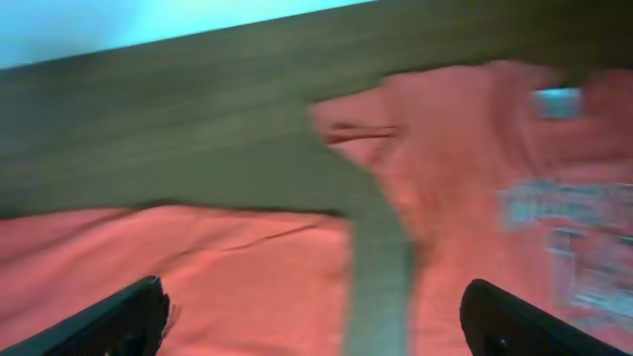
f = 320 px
[INFO] the surface at (x=114, y=141) z-depth: 35.9 centimetres
[INFO] depth at the surface at (x=411, y=225): 33.7 centimetres
[INFO] the surface at (x=306, y=308) camera depth: 32.2 centimetres
[INFO] the surface at (x=125, y=26) camera range: 35.7 centimetres
[INFO] spatial distance the surface at (x=114, y=141) to the surface at (x=631, y=234): 56.9 centimetres
[INFO] the surface at (x=592, y=322) depth (from camera): 31.9 centimetres
[INFO] the surface at (x=631, y=234) camera distance: 33.5 centimetres
[INFO] the surface at (x=63, y=218) distance from viewpoint: 33.9 centimetres
